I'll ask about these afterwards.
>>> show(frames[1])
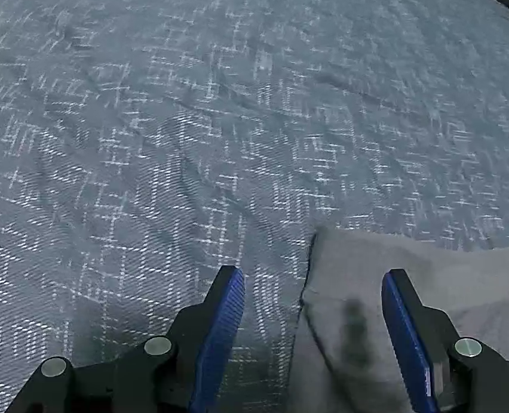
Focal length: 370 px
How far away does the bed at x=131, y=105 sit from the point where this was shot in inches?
Roughly 7.0 inches from the viewpoint.
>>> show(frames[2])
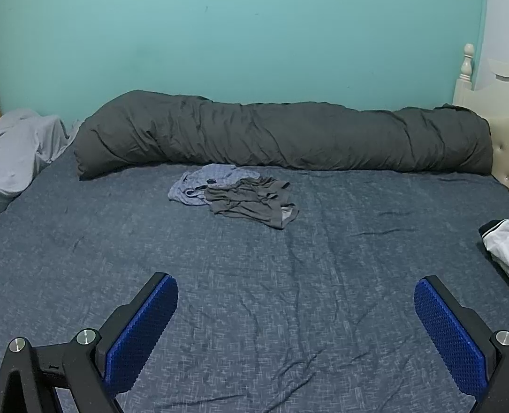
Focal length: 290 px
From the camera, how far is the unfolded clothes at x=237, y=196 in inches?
34.5 inches or so.
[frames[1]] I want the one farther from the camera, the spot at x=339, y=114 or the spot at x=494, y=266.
The spot at x=339, y=114 sits farther back.
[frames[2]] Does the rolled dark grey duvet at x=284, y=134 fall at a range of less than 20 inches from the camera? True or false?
false
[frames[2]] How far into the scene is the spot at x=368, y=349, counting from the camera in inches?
18.6 inches.
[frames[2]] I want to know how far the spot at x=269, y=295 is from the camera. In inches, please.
Estimated at 23.4 inches.
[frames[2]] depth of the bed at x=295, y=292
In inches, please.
The depth is 23.5 inches.
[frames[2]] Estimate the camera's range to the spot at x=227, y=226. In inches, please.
About 30.7 inches from the camera.
